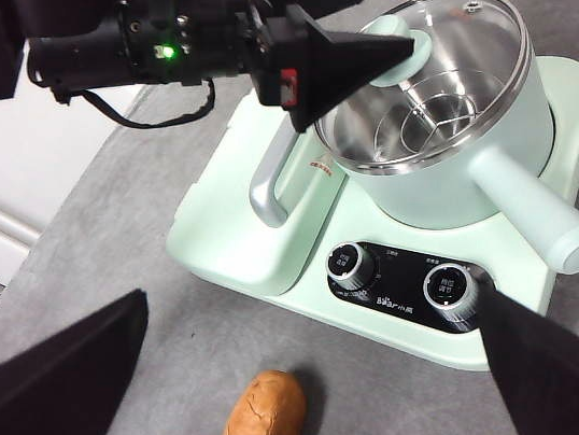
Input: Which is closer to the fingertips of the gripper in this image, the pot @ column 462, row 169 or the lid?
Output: pot
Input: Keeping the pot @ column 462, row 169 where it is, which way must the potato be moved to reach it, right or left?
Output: right
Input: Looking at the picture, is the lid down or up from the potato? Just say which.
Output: up
